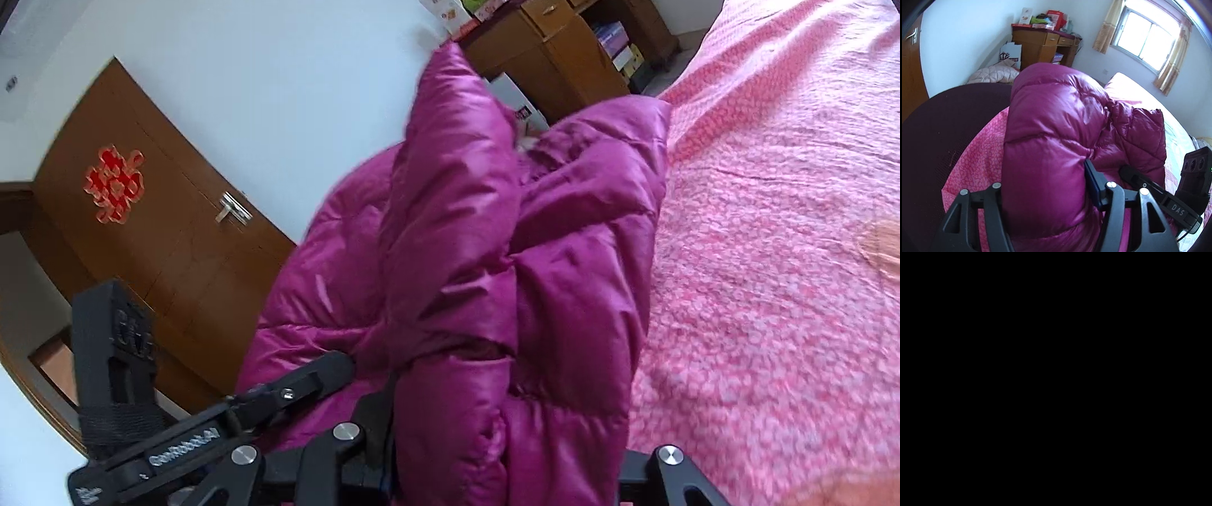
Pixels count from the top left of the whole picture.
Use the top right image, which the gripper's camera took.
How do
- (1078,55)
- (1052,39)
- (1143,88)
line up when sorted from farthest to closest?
1. (1078,55)
2. (1143,88)
3. (1052,39)

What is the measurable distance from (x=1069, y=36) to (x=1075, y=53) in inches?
19.32

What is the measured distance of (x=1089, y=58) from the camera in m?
1.757

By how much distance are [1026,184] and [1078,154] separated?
0.162 feet

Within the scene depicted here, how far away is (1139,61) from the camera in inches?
53.11

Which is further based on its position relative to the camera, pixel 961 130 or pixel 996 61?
pixel 996 61

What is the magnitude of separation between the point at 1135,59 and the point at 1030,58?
1.715 m

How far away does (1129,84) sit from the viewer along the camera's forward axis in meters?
0.731

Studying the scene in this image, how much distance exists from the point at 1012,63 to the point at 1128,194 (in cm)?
155.2

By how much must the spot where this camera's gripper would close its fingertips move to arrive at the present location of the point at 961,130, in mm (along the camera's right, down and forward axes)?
(-159, -38, 30)

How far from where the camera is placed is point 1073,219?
0.066 m

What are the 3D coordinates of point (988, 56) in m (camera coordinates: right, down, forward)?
(-0.799, -0.930, 1.083)

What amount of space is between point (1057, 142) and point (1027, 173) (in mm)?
31

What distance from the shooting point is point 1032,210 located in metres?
0.060

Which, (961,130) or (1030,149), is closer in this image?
(1030,149)

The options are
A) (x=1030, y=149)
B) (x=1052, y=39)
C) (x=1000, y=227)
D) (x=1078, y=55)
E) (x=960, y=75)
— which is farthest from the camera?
(x=1078, y=55)

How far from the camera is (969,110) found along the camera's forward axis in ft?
0.616

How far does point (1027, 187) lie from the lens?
67 millimetres

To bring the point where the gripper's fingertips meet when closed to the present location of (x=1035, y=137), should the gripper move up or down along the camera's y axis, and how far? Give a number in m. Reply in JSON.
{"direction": "up", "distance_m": 0.031}

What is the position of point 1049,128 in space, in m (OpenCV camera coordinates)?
(-0.003, -0.003, 0.086)

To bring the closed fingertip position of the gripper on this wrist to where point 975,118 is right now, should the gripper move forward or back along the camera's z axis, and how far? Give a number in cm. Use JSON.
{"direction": "forward", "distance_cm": 5.1}

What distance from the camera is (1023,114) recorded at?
0.089m

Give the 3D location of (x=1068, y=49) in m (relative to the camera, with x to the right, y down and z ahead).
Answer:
(0.231, -1.335, 1.573)

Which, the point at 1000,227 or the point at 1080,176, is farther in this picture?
the point at 1080,176

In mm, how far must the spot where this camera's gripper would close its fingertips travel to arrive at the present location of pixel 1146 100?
858

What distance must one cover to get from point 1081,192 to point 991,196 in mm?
63

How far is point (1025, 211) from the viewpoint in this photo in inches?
2.36
